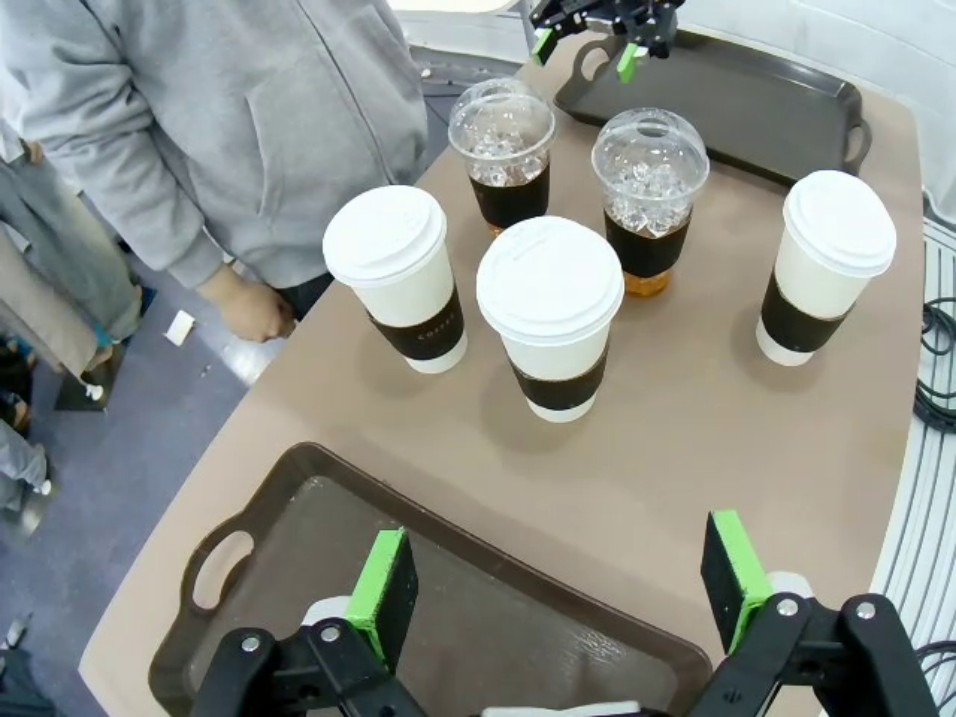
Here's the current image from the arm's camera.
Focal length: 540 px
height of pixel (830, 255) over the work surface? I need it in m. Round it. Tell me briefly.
Measured up from the work surface, pixel (830, 255) is at 0.16 meters.
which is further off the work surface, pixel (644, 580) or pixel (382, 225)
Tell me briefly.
The one that's higher is pixel (382, 225).
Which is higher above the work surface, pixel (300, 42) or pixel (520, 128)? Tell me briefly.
Of pixel (300, 42) and pixel (520, 128), pixel (300, 42) is higher.
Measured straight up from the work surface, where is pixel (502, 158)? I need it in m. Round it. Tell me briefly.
Relative to the work surface, the height of pixel (502, 158) is 0.14 meters.
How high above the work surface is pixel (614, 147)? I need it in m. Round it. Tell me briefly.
Relative to the work surface, the height of pixel (614, 147) is 0.16 meters.
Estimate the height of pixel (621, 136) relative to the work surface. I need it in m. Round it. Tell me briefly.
Relative to the work surface, the height of pixel (621, 136) is 0.16 meters.
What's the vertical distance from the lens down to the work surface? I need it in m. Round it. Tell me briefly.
The lens's height over the work surface is 0.42 meters.
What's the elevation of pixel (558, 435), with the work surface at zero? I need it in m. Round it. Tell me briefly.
Relative to the work surface, the height of pixel (558, 435) is 0.00 meters.
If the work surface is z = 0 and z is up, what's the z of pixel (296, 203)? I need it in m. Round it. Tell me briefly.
Pixel (296, 203) is 0.03 meters above the work surface.
